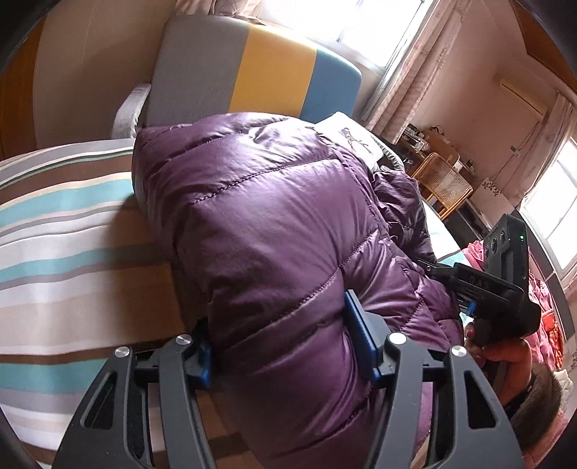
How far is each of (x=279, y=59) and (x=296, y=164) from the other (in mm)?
1043

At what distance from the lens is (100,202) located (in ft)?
0.589

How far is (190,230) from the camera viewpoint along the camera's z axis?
0.289ft

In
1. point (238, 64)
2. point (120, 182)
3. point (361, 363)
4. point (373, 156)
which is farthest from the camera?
point (373, 156)

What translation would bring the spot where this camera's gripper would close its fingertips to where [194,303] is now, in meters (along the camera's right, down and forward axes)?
(-0.072, 0.013, 0.024)

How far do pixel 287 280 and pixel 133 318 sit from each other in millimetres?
124

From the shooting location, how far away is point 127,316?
0.402ft

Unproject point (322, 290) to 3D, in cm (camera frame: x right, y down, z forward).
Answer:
(1.4, 2.1, 9.3)

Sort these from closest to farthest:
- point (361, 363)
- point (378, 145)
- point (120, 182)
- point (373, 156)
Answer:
point (361, 363), point (120, 182), point (373, 156), point (378, 145)

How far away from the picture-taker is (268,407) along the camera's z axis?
0.071 m

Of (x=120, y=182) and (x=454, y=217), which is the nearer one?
(x=120, y=182)

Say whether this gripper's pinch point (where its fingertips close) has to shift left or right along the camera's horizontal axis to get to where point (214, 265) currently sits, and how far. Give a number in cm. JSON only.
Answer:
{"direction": "left", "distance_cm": 2.8}

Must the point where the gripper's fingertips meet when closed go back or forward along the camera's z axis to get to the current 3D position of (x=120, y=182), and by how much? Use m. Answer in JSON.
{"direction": "forward", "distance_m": 0.083}

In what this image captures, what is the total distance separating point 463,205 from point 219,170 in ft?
9.889

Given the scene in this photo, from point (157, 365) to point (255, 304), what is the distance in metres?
0.046

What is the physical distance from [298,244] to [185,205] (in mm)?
53

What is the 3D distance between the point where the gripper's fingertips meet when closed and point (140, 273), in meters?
0.124

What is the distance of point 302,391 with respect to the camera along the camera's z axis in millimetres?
70

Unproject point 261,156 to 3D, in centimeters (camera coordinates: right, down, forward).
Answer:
(-1.5, -4.6, 11.4)

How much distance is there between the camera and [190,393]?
0.167 ft

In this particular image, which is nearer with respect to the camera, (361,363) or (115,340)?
(361,363)

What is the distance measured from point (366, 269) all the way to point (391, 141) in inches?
68.58

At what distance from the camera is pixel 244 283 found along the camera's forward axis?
8.0 centimetres

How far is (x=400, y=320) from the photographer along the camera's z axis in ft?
0.385

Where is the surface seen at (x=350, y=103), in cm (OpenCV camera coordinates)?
(37.2, -83.2, 111.9)

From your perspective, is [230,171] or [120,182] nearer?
[230,171]

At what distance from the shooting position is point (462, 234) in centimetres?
206.9
